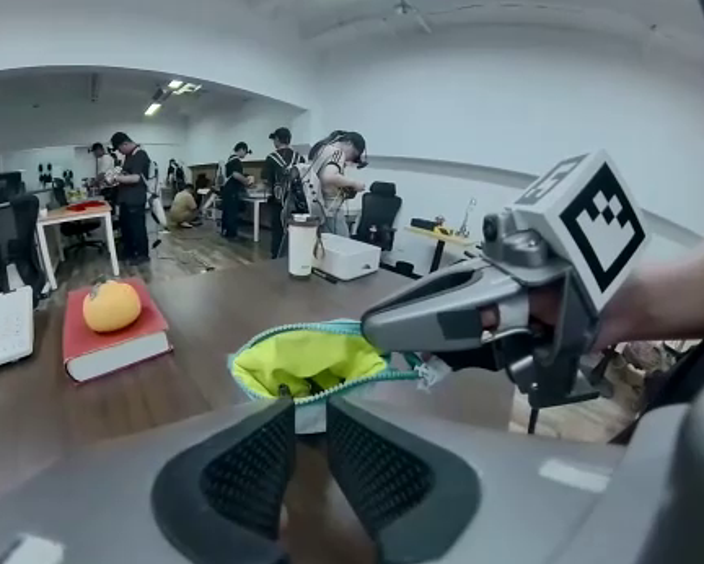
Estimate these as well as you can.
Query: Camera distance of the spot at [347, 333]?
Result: 0.18m
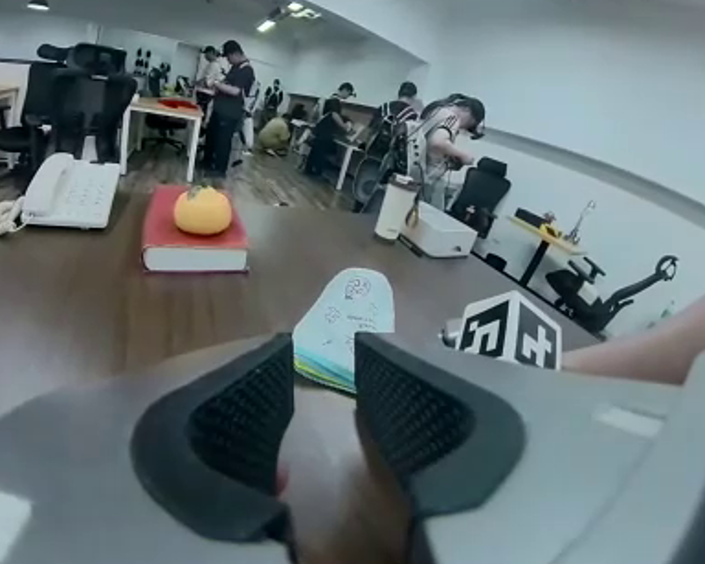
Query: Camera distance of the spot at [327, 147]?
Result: 4.29m
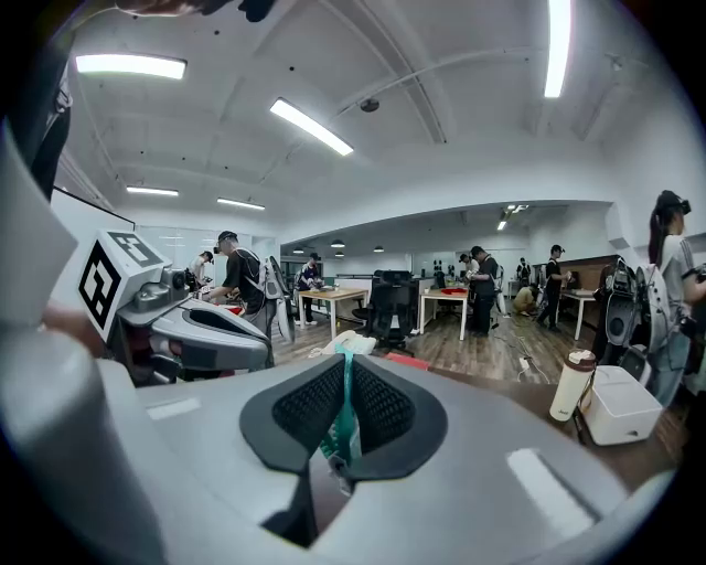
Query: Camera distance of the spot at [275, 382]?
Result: 0.06m
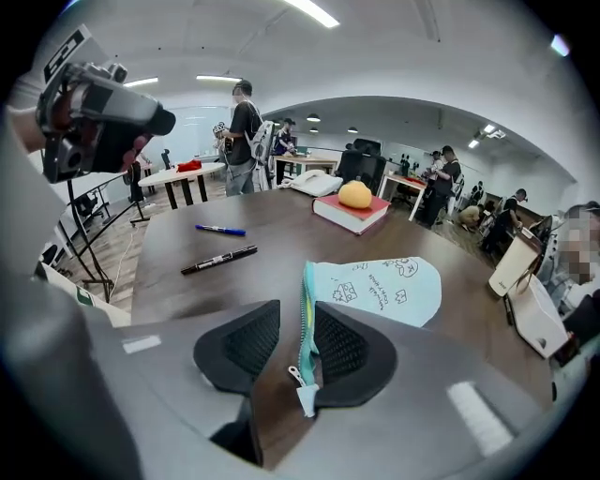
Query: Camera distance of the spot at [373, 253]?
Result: 0.29m
